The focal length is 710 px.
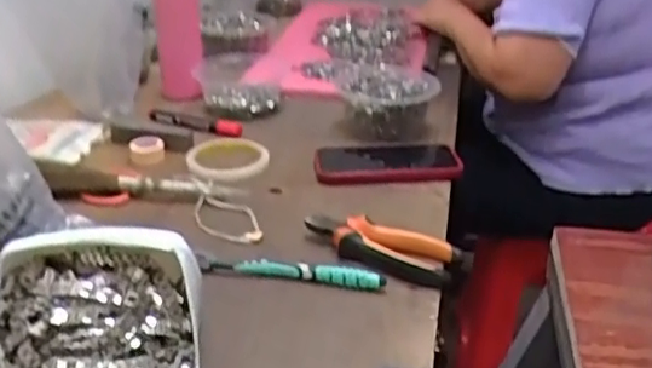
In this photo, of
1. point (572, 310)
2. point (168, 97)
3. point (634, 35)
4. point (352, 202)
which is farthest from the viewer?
point (634, 35)

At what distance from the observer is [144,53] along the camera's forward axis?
3.341ft

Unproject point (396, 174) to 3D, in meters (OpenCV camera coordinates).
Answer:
(0.080, -0.010, 0.816)

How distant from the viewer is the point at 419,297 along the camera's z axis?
614 mm

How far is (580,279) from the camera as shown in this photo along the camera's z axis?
70.0 centimetres

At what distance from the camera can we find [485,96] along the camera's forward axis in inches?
54.02

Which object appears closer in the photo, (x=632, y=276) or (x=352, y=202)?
(x=632, y=276)

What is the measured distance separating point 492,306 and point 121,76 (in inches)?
34.46

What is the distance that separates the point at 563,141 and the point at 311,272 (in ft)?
2.315

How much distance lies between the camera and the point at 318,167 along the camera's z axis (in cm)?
80.5

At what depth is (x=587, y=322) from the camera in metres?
0.640

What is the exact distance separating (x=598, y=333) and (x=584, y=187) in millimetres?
641

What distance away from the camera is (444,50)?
1.281 metres

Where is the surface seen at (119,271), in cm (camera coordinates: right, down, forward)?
(-15.8, 6.7, 54.4)

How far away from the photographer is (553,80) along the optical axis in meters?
1.251

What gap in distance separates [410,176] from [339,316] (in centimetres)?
26.9

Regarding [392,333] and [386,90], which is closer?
[392,333]

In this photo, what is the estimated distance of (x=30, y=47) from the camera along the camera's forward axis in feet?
3.088

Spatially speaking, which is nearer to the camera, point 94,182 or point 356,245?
point 356,245

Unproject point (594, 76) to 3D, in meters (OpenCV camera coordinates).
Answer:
(0.447, -0.178, 1.185)

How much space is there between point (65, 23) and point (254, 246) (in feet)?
1.371

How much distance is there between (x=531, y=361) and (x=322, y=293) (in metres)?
0.331

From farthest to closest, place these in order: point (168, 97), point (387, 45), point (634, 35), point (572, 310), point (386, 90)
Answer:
point (387, 45) > point (634, 35) > point (168, 97) > point (386, 90) > point (572, 310)
